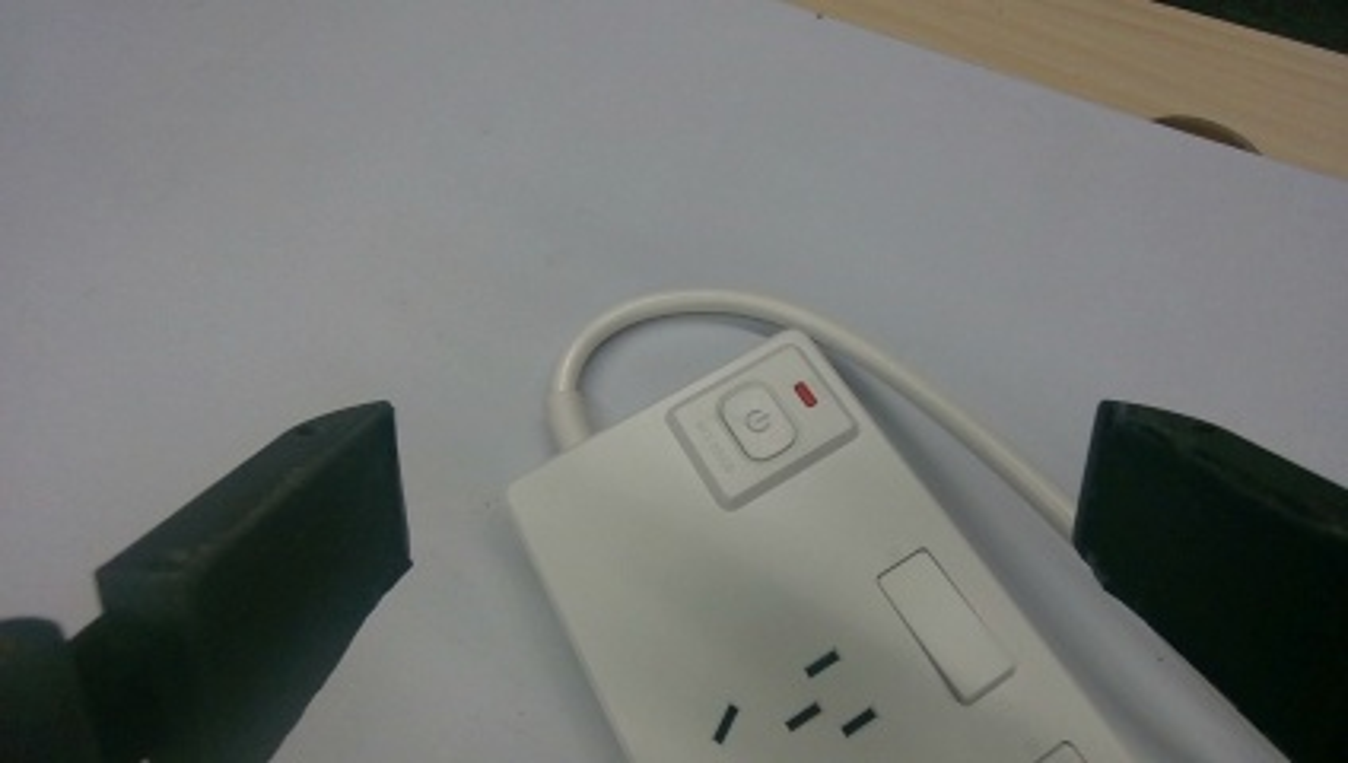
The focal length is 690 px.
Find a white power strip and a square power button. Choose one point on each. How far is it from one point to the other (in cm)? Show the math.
White power strip: pixel (799, 627), depth ≈ 14.4 cm
Square power button: pixel (761, 424), depth ≈ 16.2 cm
Difference in the image plane ≈ 4.2 cm
Depth difference = 16.2 − 14.4 = 1.8 cm
Straight-line distance = √(difference in the image plane² + depth difference²) = √(4.2² + 1.8²) = 4.6 cm
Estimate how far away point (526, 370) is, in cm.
20.3
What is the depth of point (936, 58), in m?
0.25
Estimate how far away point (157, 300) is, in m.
0.22
